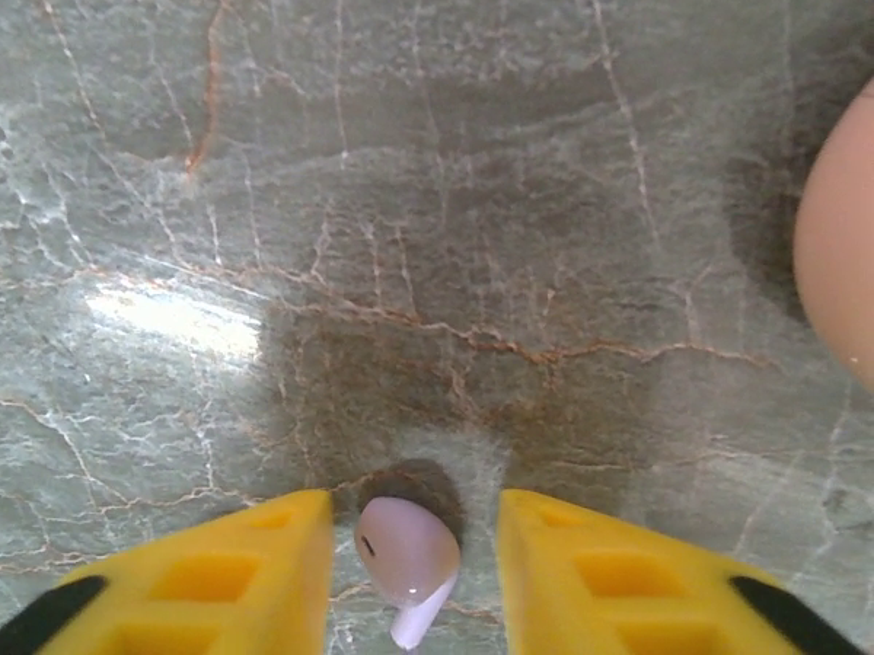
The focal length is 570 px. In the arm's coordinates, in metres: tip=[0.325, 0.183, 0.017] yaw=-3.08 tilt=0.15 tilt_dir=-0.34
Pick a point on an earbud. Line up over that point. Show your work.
Earbud: at (410, 552)
Where the gripper would land: (415, 514)
Error right in the image: about 0.000 m
Error up in the image: about -0.001 m
Image right, in the arm's axes = (cos(yaw), sin(yaw)) = (cos(-3.08), sin(-3.08)) = (-0.998, -0.062)
Image up, in the arm's axes = (-sin(yaw), cos(yaw)) = (0.062, -0.998)
Move = error right * image right + error up * image up = 0.000 * (-0.998, -0.062) + (-0.001) * (0.062, -0.998) = (0.000, 0.001) m
New position = tip + move = (0.325, 0.183) + (0.000, 0.001) = (0.325, 0.184) m
Length of the move = sqrt(0.000^2 + 0.001^2) = 0.001 m
Lined up before moving (within 0.02 m)? 0.001 < 0.02, so yes
